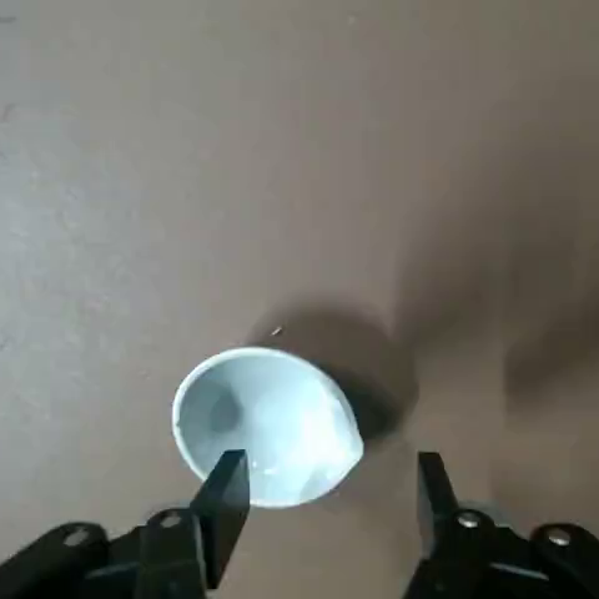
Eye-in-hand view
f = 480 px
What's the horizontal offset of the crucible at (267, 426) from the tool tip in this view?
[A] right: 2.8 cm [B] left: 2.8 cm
[B]
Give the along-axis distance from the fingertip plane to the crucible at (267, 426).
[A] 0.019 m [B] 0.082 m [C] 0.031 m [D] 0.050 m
[C]
